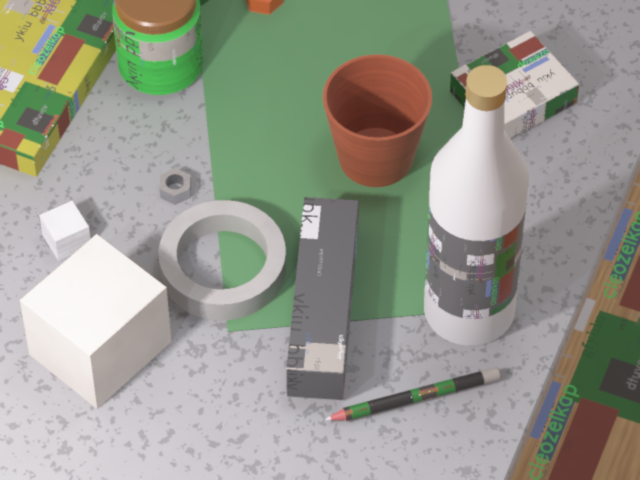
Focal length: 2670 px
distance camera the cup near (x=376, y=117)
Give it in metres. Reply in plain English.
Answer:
Its depth is about 2.31 meters.
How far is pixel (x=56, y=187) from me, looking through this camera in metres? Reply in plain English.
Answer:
2.29 meters from the camera.
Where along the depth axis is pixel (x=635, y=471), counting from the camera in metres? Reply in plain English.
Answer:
About 3.13 meters from the camera.
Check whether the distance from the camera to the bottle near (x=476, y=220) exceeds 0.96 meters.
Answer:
Yes
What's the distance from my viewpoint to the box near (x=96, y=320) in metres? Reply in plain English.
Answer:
Roughly 2.12 meters.
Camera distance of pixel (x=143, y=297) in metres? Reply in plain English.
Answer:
Its depth is about 2.13 meters.
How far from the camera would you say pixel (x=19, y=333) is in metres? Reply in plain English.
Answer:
The depth is 2.21 meters.
